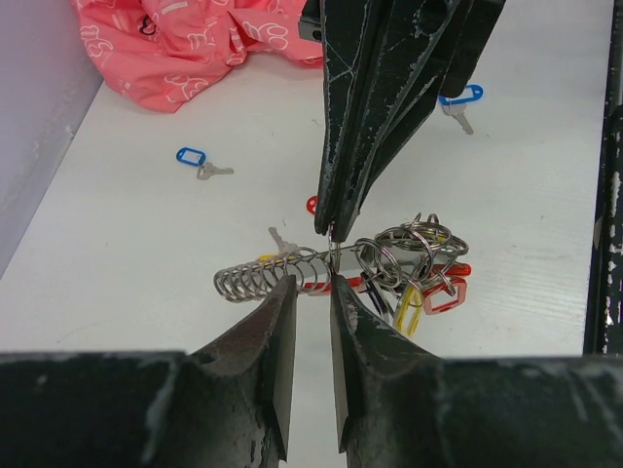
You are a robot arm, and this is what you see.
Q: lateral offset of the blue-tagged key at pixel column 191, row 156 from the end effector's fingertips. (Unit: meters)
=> 0.164 left
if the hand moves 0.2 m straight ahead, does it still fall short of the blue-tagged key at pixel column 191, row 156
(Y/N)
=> Y.
